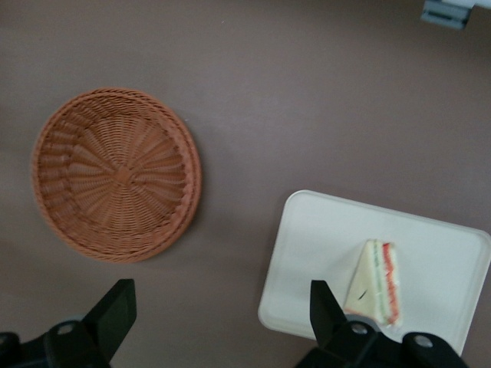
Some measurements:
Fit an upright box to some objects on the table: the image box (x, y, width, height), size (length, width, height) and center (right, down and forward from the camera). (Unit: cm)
- brown wicker basket: [32, 88, 169, 175]; [28.2, 27.6, 5.7]; [-21.4, -1.3, 51.8] cm

